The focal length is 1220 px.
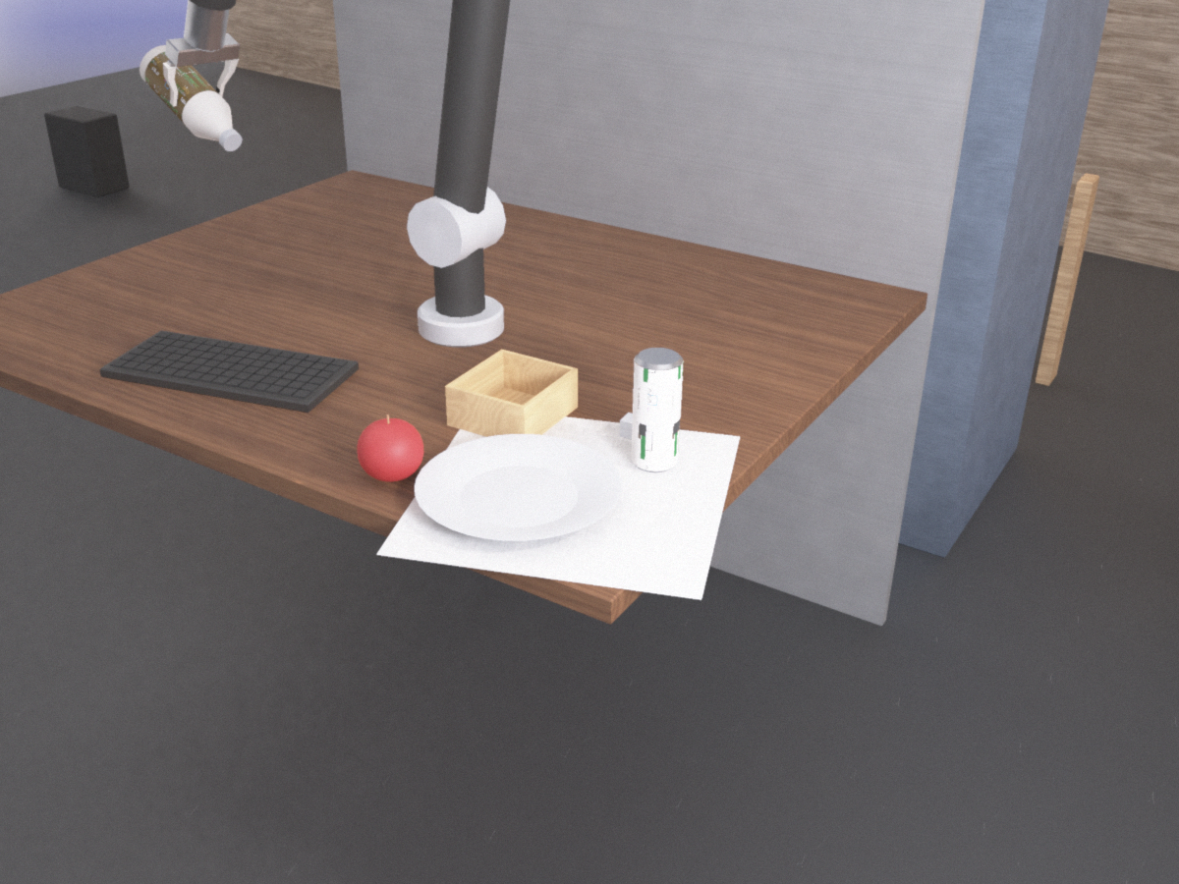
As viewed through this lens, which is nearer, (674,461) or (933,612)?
(674,461)

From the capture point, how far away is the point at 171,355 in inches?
62.52

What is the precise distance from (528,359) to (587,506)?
0.947 feet

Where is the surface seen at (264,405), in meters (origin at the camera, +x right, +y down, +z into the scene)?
(-0.401, -0.045, 1.501)

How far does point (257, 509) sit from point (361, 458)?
1228mm

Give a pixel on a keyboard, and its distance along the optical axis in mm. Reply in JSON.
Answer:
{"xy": [232, 370], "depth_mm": 1549}

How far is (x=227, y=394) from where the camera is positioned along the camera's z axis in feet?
4.96

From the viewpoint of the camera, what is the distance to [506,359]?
1.53 m

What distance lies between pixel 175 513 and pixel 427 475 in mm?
1309

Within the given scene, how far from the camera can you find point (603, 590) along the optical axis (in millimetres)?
1171

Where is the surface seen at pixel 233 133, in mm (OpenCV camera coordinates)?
(-515, -446, 1758)

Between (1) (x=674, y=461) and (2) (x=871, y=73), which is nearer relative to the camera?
(1) (x=674, y=461)

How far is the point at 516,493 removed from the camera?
1318mm

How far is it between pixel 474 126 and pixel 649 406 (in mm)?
459

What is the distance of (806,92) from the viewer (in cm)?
182.6

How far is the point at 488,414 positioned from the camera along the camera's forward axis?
1.42 meters

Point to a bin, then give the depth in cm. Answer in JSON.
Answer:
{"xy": [515, 387], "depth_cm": 153.7}

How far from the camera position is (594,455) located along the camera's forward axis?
1366mm

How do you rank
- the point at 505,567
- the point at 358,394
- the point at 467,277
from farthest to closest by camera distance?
the point at 467,277 > the point at 358,394 > the point at 505,567
